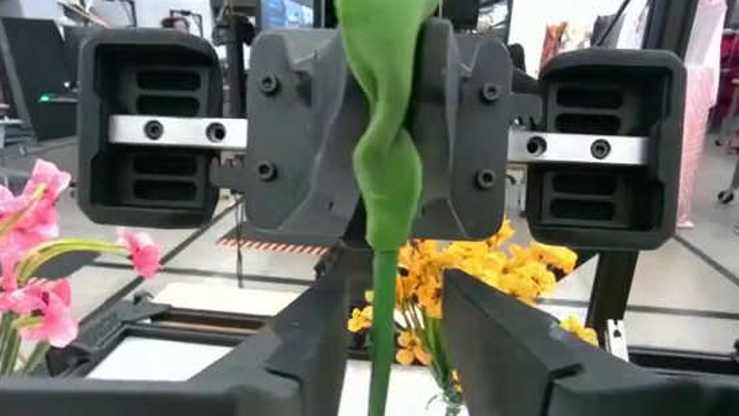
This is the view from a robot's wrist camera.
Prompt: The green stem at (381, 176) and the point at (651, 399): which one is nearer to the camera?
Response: The point at (651, 399) is nearer.

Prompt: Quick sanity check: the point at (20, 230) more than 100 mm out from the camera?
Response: yes

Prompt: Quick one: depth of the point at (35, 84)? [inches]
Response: Close to 172.9 in.

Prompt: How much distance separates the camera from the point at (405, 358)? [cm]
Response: Estimated at 37.5 cm.

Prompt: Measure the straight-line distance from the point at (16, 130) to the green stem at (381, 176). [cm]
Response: Estimated: 585.8 cm.

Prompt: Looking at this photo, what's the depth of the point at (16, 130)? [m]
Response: 4.504 m, roughly.

